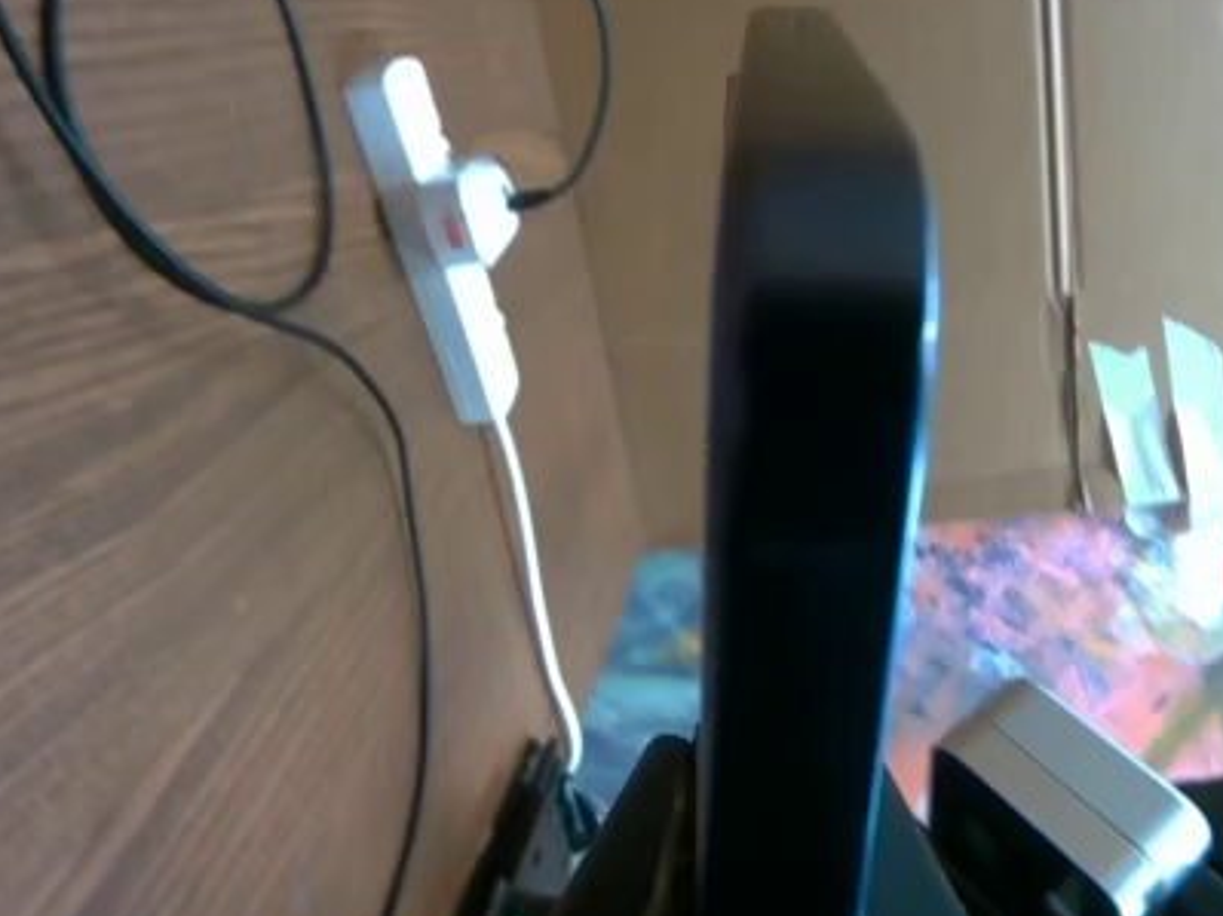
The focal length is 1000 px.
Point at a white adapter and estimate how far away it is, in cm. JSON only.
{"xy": [445, 200], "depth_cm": 51.6}
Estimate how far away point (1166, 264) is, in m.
0.90
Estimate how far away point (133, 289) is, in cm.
33.7
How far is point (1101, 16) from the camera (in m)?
0.84
